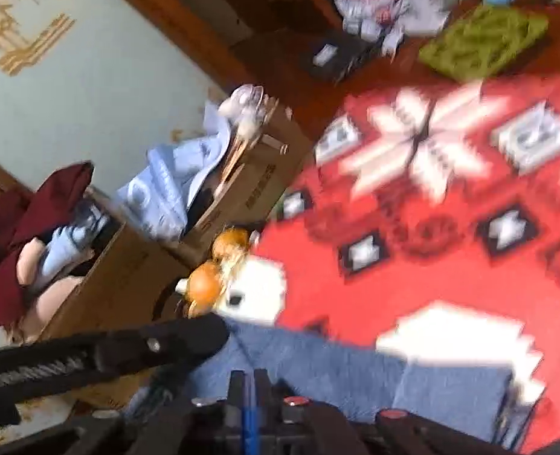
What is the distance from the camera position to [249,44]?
2506 mm

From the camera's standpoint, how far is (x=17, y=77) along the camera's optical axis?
3.532 ft

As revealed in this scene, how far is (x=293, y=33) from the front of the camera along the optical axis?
214.6cm

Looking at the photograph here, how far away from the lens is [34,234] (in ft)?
2.895

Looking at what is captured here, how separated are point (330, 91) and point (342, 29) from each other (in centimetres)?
36.2

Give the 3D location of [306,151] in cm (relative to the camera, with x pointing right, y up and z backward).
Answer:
(7.6, 21.4, -125.9)

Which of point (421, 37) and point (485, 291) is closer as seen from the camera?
point (485, 291)

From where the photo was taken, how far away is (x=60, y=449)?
66 millimetres

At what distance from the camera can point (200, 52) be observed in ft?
4.543

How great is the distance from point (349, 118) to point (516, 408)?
202mm

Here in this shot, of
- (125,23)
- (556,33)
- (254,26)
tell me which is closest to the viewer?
(556,33)

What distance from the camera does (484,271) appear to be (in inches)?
5.92

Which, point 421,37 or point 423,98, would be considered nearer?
point 423,98

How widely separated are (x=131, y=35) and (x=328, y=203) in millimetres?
1297

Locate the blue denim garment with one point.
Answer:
(356, 382)

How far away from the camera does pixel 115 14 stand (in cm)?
123.6

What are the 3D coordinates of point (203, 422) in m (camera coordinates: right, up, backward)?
(-0.017, -0.044, -0.093)

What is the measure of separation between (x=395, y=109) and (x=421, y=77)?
1.070 metres
